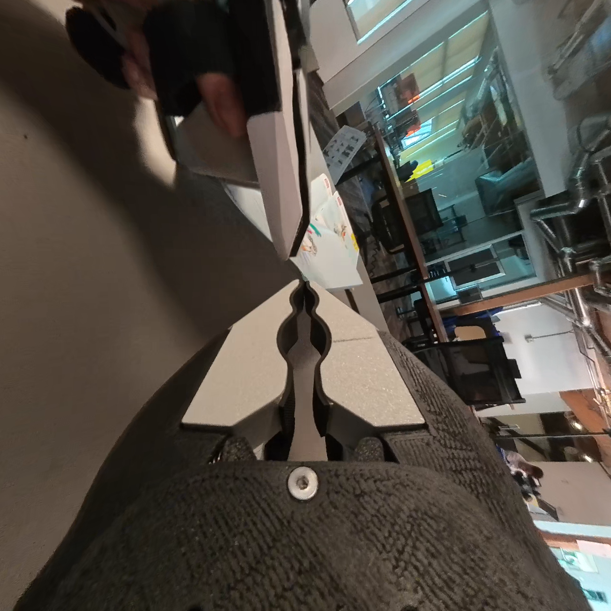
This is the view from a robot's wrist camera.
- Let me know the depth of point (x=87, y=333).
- Looks like 10.5 centimetres.
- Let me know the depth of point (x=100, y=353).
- Looks like 10.7 centimetres.
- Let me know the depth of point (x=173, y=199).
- Looks like 16.3 centimetres.
